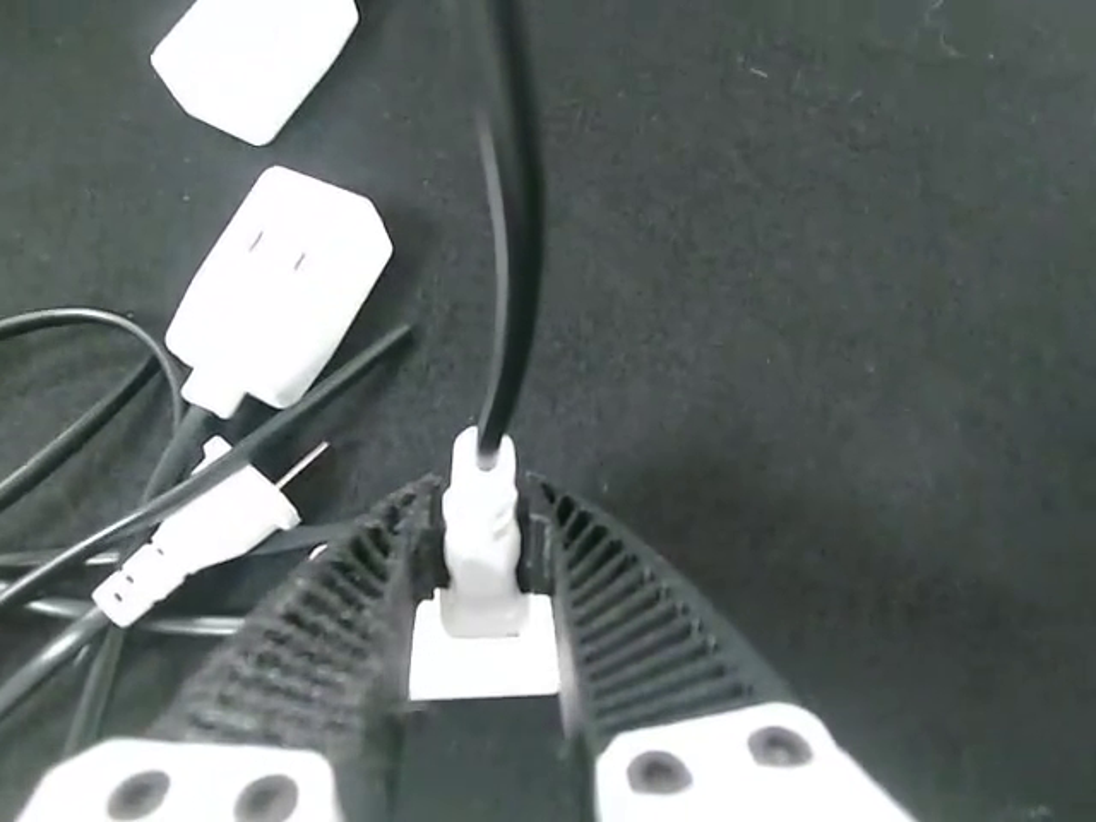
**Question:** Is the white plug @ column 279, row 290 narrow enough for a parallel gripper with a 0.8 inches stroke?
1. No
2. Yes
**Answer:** 1. No

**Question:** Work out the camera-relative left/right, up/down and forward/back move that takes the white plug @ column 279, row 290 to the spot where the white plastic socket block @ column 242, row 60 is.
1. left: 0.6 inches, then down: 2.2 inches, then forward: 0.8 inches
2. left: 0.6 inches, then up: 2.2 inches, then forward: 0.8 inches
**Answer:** 2. left: 0.6 inches, then up: 2.2 inches, then forward: 0.8 inches

